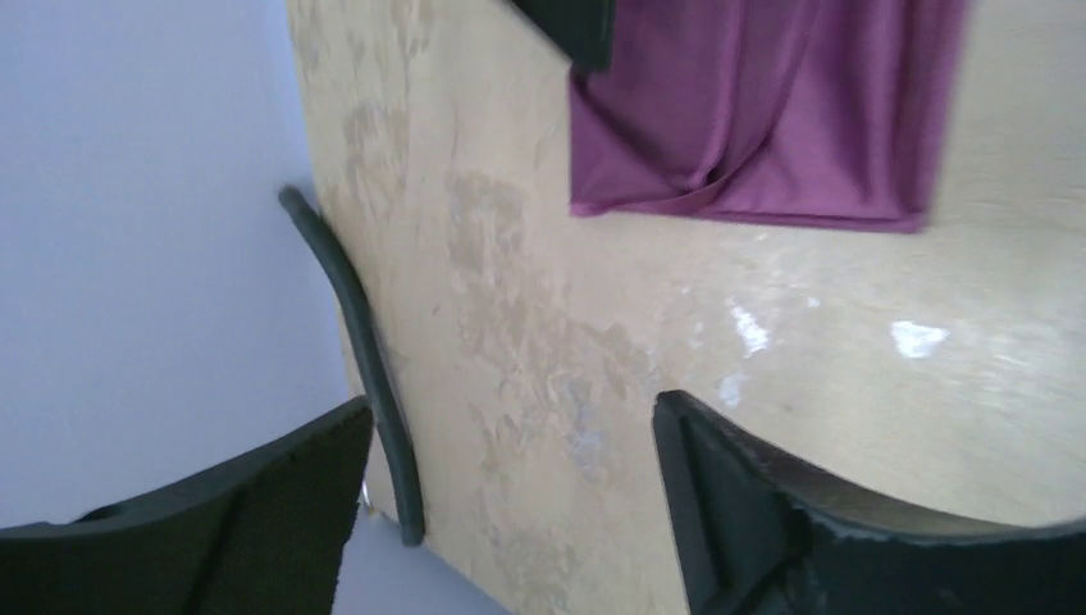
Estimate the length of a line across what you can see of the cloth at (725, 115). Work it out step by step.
Actual size ≈ 15.7 cm
Endpoints: (571, 115), (944, 115)
Apparent size = 944 - 571 = 373 px
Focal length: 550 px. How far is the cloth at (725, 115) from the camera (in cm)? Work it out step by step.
Depth = focal length × actual size / apparent size = 550 × 15.7 / 373 = 23.2 cm
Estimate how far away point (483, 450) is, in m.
0.460
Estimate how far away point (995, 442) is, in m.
0.213
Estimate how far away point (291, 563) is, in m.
0.101
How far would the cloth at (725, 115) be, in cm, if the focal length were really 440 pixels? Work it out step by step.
Depth = focal length × actual size / apparent size = 440 × 15.7 / 373 = 18.5 cm
